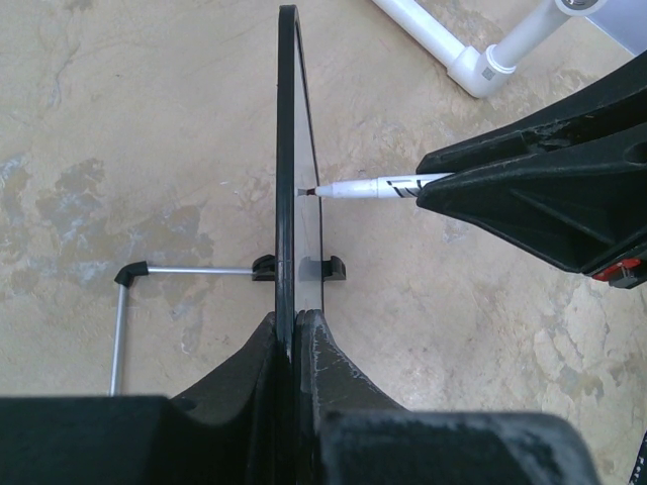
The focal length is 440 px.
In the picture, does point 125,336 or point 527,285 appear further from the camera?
point 527,285

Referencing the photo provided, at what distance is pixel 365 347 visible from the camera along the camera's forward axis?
34.9 centimetres

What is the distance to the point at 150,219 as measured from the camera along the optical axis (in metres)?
0.337

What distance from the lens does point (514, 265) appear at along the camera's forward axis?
0.404 m

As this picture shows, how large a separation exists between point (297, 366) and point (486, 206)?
115mm

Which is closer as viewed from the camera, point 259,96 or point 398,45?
point 259,96

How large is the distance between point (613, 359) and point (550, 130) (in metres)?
0.327

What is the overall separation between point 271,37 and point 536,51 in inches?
11.87

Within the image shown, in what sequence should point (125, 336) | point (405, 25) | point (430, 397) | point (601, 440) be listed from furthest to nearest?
1. point (405, 25)
2. point (601, 440)
3. point (430, 397)
4. point (125, 336)

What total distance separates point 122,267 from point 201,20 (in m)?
0.239

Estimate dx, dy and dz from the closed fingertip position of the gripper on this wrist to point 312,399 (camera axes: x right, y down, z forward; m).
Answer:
(0.007, 0.002, -0.072)

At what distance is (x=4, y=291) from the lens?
29.9cm

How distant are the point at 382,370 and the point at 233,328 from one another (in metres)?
0.123

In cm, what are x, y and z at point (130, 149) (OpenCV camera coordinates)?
(-15.6, -7.6, 35.0)

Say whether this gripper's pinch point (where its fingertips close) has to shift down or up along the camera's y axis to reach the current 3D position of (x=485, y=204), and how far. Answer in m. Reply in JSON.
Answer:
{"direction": "up", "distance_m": 0.042}

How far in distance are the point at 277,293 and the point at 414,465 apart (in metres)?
0.095

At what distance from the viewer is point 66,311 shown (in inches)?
12.01

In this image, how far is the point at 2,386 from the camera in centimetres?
28.4

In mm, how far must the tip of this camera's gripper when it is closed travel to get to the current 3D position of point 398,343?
228

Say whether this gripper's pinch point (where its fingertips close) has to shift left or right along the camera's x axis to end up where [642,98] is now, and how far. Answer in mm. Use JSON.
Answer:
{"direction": "right", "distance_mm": 126}

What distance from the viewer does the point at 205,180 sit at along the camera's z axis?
0.357 m

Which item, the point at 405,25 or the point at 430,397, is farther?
the point at 405,25

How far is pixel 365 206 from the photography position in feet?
1.261

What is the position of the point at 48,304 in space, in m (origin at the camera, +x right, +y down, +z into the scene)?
(-0.196, 0.044, 0.303)

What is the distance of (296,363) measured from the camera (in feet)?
0.375

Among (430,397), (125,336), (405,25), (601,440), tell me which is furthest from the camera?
(405,25)

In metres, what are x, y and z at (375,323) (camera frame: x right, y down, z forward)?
(0.043, 0.067, 0.357)
